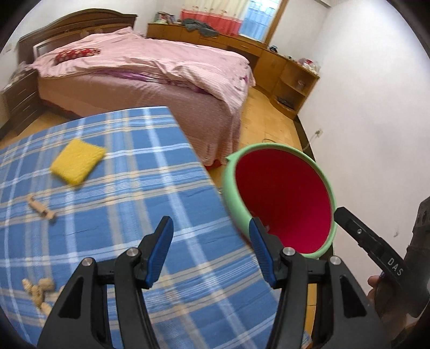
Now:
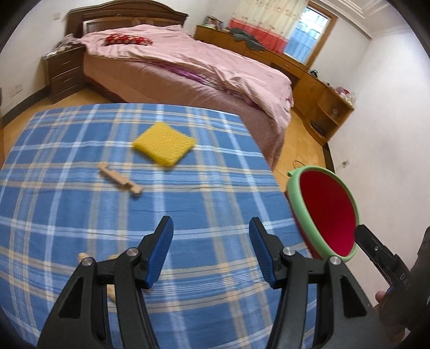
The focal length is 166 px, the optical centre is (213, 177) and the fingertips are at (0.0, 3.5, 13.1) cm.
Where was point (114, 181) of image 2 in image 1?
[36, 211]
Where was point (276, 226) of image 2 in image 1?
[201, 232]
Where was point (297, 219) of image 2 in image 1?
[232, 217]
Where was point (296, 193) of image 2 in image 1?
[229, 183]
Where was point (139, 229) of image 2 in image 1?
[56, 254]
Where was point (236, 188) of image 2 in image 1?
[146, 194]
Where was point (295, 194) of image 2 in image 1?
[228, 185]
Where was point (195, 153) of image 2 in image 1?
[105, 163]
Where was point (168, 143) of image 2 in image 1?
[78, 160]
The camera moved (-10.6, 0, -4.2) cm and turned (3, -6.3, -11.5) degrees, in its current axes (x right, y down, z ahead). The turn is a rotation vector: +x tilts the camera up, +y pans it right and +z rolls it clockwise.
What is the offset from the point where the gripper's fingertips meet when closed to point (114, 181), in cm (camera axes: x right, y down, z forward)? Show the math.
Same point in image 1: (36, 211)
Lens distortion: too large to triangulate
Depth by eye ≈ 19.6 cm
Right of the camera ≈ -13.5 cm
Down from the camera ≈ 0.6 cm
Offset = (right, down, depth) - fingertips = (-13.5, 0.6, 19.6) - (0.0, 3.5, 13.1) = (-13.5, -2.9, 6.5) cm
Between the fingers? no
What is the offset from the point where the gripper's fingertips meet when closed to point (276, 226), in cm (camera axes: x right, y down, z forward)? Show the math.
Same point in image 1: (201, 232)
Lens distortion: too large to triangulate
Depth by eye ≈ 23.6 cm
Right of the camera ≈ 9.9 cm
Down from the camera ≈ 7.7 cm
Offset = (right, down, depth) - fingertips = (9.9, 7.7, 23.6) - (0.0, 3.5, 13.1) = (9.9, 4.2, 10.5) cm
Between the fingers? no
